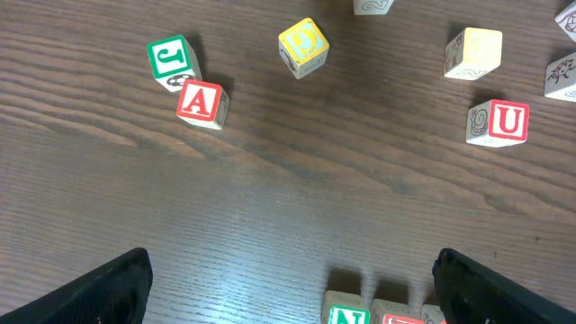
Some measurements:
side-to-side offset of the yellow cube at column 474, row 49 from fingertips
I need it in inches. Positive means right. +5.7
side-to-side offset of the red-bordered cube at column 204, row 100 from fingertips
I need it in inches. Count right as positive. -2.6
Along the approach direction, how far must the gripper still advance to reach the red-bordered cube at column 204, row 100, in inches? 5.9
If the gripper moves 10 inches in the direction it points, is it still short of the yellow cube at column 474, row 49, or not? No
